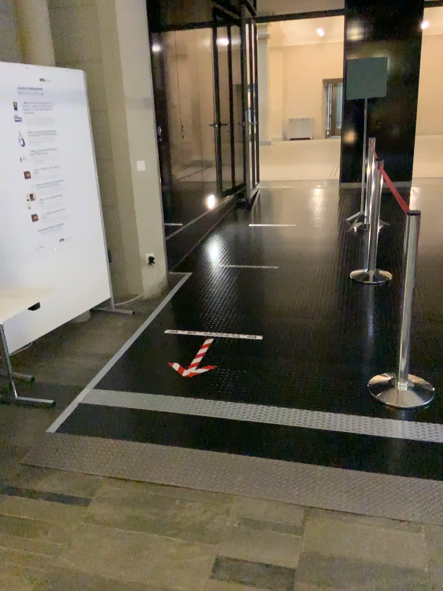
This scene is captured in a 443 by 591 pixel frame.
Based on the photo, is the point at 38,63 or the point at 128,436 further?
the point at 38,63

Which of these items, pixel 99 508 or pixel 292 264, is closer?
pixel 99 508

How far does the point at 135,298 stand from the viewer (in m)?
4.73

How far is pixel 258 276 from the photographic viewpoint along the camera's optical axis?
4.76 m

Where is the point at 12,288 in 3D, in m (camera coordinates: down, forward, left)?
(-0.04, 3.17, 1.29)

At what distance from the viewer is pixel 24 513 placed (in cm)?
218

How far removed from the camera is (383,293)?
4.18m

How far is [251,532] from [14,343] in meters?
2.08

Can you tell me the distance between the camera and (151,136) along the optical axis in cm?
454

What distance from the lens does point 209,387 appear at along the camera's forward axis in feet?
9.90

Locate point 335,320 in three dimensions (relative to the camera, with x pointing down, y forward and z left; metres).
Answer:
(0.18, 3.77, -0.84)

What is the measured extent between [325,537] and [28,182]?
276 cm

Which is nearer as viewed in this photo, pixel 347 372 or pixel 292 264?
pixel 347 372

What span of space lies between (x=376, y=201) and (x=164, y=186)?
6.36ft

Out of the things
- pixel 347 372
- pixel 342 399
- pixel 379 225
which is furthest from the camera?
pixel 379 225

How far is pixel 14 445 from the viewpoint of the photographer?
264cm

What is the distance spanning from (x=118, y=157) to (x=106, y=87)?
0.56m

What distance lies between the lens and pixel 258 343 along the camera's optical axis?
345 centimetres

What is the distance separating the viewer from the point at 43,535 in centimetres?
206

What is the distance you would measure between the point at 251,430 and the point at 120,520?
80cm

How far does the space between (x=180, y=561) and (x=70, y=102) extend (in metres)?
3.16

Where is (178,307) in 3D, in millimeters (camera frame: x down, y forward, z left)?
(101, 4263, 355)

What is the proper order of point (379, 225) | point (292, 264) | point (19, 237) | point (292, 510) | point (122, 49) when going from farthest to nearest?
point (292, 264) → point (379, 225) → point (122, 49) → point (19, 237) → point (292, 510)
